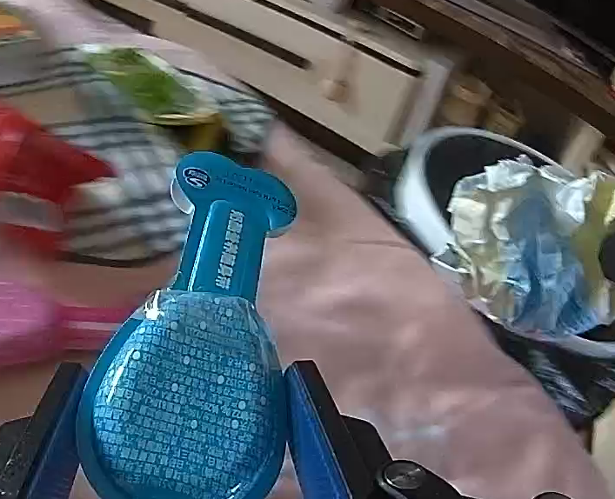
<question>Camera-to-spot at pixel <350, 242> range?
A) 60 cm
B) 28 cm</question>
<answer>B)</answer>
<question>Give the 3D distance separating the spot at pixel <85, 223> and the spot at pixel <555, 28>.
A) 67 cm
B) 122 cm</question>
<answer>B)</answer>
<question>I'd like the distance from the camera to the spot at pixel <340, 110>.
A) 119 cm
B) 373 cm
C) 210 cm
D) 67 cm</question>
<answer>A)</answer>
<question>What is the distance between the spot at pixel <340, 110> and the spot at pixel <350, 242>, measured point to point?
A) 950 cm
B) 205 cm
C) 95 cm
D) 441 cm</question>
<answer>C)</answer>
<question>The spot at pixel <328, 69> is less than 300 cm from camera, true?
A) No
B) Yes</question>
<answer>B)</answer>
